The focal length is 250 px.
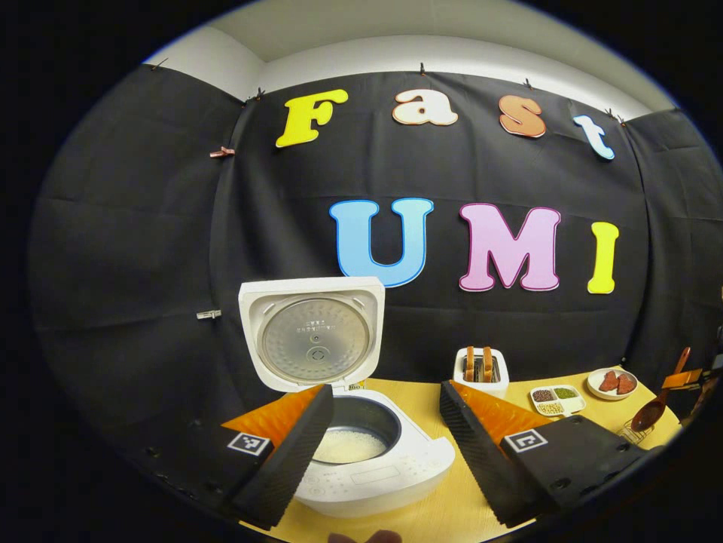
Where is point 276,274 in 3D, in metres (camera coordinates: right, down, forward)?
(-0.306, 0.013, 0.822)

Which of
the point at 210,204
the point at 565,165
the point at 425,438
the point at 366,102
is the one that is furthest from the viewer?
the point at 210,204

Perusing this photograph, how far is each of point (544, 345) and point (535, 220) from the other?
0.48 m

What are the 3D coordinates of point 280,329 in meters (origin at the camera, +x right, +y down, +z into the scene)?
(-0.133, 0.107, 0.366)

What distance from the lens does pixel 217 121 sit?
2.410 feet

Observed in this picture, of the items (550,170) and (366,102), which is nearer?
(550,170)

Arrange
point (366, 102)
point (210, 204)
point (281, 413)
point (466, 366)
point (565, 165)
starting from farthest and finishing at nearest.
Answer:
point (210, 204)
point (366, 102)
point (565, 165)
point (466, 366)
point (281, 413)

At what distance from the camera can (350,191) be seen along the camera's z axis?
0.75 meters

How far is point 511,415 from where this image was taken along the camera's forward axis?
79 mm

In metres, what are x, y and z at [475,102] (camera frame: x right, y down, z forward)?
(0.405, -0.724, 0.607)

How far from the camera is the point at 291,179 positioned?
79.5 cm

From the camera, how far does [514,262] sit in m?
0.63

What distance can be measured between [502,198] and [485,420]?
0.75 metres

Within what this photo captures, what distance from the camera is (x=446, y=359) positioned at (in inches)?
27.64

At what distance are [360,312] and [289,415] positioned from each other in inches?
12.02

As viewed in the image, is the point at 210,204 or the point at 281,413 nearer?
the point at 281,413

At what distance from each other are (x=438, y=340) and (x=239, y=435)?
72.3cm

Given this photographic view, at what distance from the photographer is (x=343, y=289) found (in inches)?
14.58

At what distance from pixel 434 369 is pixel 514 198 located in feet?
2.24

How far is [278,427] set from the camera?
8.4 centimetres

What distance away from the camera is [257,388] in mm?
830

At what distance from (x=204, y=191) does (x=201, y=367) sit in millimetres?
773

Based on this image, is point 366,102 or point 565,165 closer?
point 565,165
